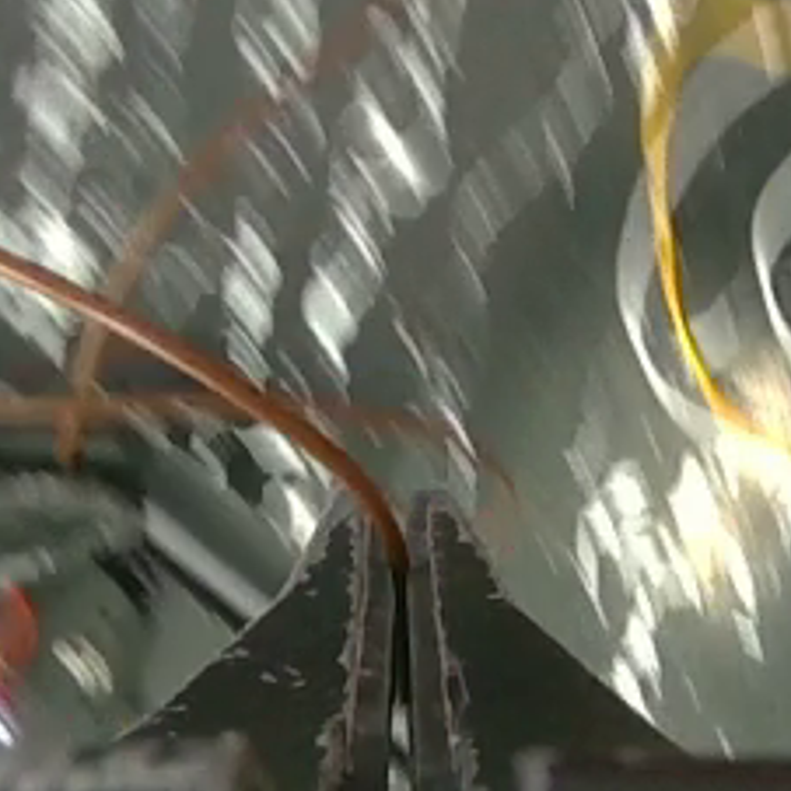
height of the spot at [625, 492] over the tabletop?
about 0.0 inches
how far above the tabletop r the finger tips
about 7.1 inches
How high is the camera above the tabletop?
about 11.5 inches
